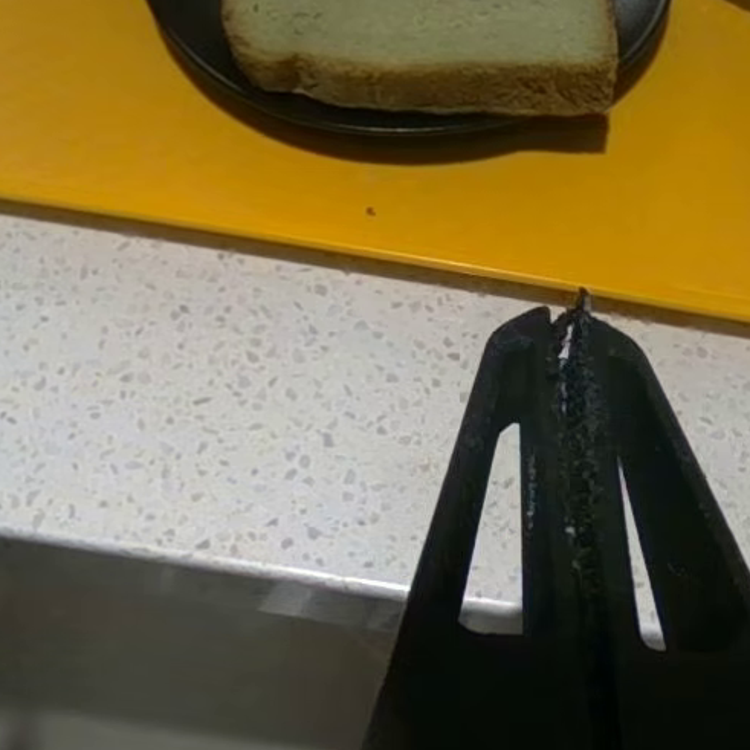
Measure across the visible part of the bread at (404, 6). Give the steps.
Physical size ≈ 12.8 cm
Opposite edges: (221, 2), (611, 11)
Size in the image = √((611 − 221)² + (11 − 2)²) = 390 px
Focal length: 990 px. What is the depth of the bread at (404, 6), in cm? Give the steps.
Distance = focal length × physical size ÷ size in the image = 990 × 12.8 ÷ 390 = 32.5 cm
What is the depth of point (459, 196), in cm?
33.2
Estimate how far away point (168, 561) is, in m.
0.27
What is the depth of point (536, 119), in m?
0.35
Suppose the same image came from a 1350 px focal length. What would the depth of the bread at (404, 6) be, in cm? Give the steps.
Distance = focal length × physical size ÷ size in the image = 1350 × 12.8 ÷ 390 = 44.3 cm
